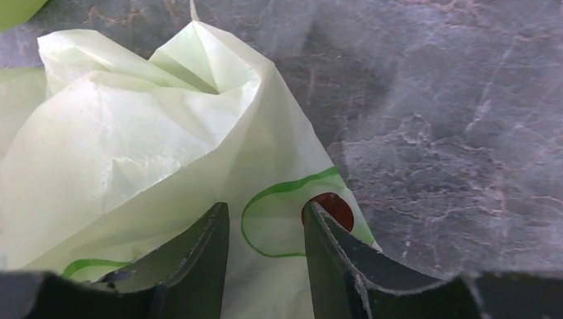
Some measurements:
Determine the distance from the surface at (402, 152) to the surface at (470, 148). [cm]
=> About 2.3cm.
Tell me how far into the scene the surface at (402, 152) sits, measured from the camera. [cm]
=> About 13.7cm.
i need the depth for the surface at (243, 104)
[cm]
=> About 13.3cm.
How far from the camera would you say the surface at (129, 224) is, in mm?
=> About 143mm.
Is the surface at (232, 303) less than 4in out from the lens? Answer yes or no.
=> No.
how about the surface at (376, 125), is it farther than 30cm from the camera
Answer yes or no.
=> No.
